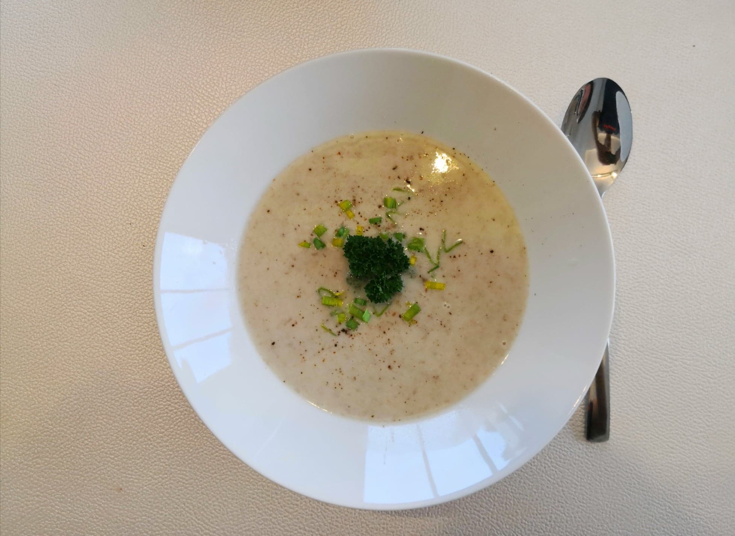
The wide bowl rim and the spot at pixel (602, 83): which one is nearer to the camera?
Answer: Looking at the wide bowl rim and the spot at pixel (602, 83), the camera sits closer to the wide bowl rim.
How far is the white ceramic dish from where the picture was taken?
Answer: The camera is separated from the white ceramic dish by 28.0cm.
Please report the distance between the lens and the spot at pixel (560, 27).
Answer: The spot at pixel (560, 27) is at a depth of 31.1cm.
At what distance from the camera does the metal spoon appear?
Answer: From the viewpoint of this photo, the metal spoon is 29.9cm away.
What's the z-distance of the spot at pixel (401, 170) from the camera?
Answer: The distance from the camera to the spot at pixel (401, 170) comes out to 29.7cm.
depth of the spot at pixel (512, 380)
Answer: In camera coordinates, the spot at pixel (512, 380) has a depth of 28.3cm.
